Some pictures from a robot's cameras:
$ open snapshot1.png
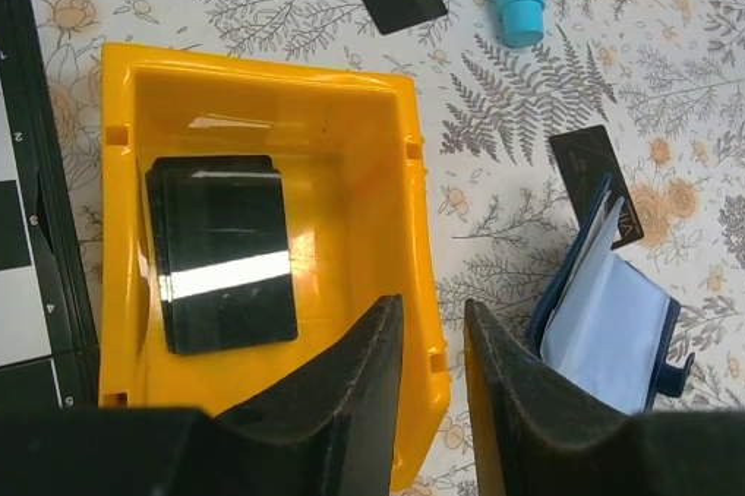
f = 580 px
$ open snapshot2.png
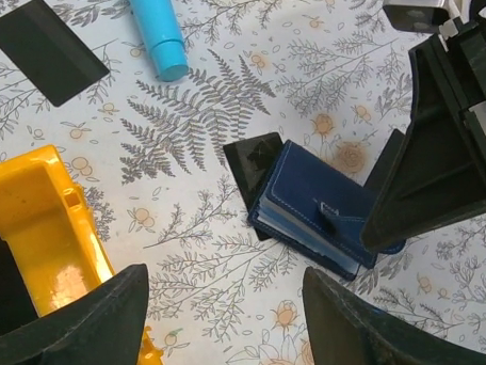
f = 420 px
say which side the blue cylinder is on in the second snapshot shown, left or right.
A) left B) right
A)
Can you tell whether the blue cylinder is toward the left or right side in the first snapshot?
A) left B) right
B)
